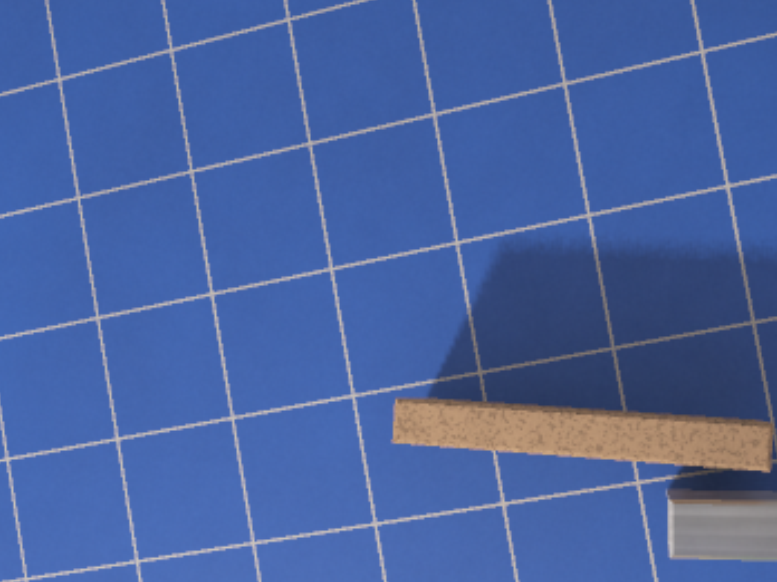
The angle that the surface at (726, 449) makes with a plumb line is 90°.
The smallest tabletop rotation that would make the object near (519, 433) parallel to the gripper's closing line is 5°.
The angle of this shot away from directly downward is 14°.
